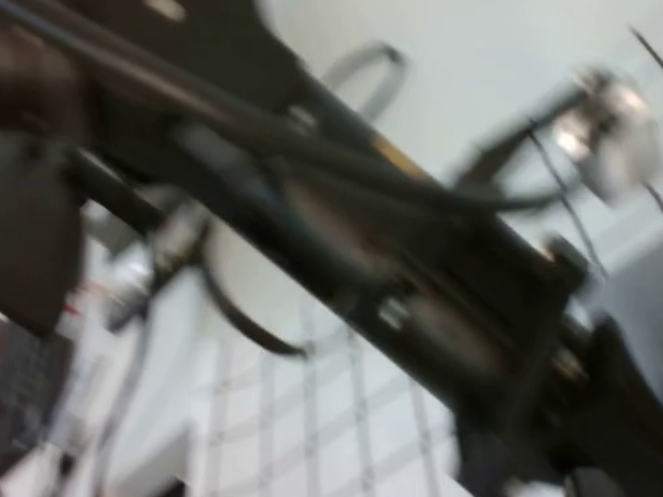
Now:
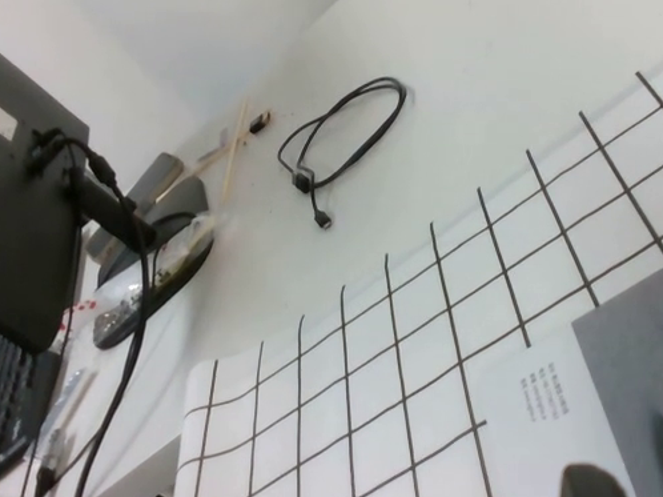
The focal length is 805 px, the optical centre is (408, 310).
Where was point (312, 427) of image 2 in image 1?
[323, 409]
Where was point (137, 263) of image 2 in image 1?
[141, 244]
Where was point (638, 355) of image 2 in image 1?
[649, 329]
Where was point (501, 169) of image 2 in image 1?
hidden
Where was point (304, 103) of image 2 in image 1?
hidden
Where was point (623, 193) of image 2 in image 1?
hidden
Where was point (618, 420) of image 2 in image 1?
hidden
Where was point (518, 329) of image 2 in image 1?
hidden
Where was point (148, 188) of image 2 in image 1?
hidden
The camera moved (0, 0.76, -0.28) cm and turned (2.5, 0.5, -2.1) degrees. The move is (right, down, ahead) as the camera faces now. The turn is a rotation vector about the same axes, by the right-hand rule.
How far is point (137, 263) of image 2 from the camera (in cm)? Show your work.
Match in image 1: (141, 244)
Lens distortion: small
Without the rotation = (141, 244) rotated by (-2.5, -0.5, 2.1) degrees = (136, 269)
Shift in y = 269 - 263 = 6 px, too small to triangulate
Depth ≈ 80.4 cm
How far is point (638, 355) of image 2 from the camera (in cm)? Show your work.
Match in image 1: (649, 329)
Lens distortion: small
Without the rotation = (649, 329) rotated by (-2.5, -0.5, 2.1) degrees = (640, 373)
Shift in y = 373 - 355 = 18 px
Pixels from centre = 373 - 310 = 63 px
Depth = (focal length · move down - pixels from centre · move ahead) / shift = (805 · 0.76 - 63 · (-0.28)) / 18 = (611.8 - (-17.64)) / 18 = 629.44 / 18 = 35.0 cm
